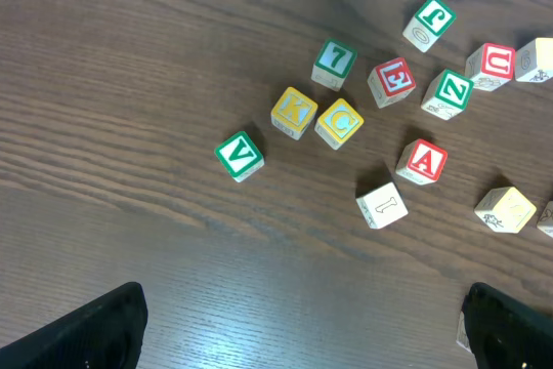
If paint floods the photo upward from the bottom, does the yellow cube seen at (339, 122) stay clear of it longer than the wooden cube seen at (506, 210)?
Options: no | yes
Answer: yes
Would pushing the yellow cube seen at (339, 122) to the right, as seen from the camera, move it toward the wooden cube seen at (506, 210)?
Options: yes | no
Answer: yes
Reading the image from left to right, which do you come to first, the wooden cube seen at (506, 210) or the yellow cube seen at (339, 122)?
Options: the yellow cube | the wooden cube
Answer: the yellow cube
